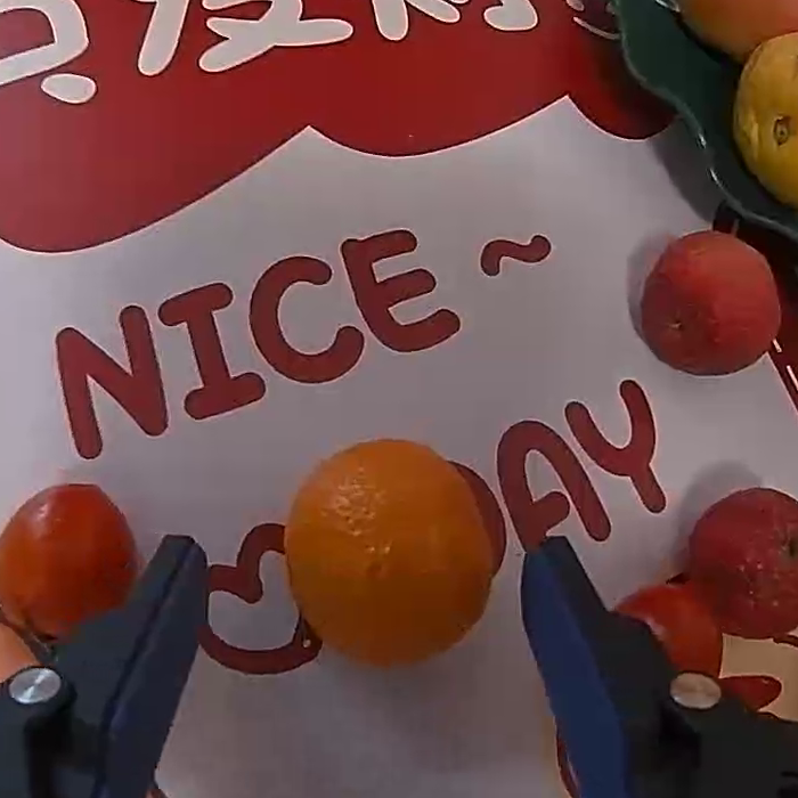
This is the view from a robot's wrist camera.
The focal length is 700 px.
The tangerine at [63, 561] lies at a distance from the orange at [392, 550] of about 2 inches.
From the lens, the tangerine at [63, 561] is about 4 inches away.
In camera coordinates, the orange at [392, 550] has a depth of 4 inches.
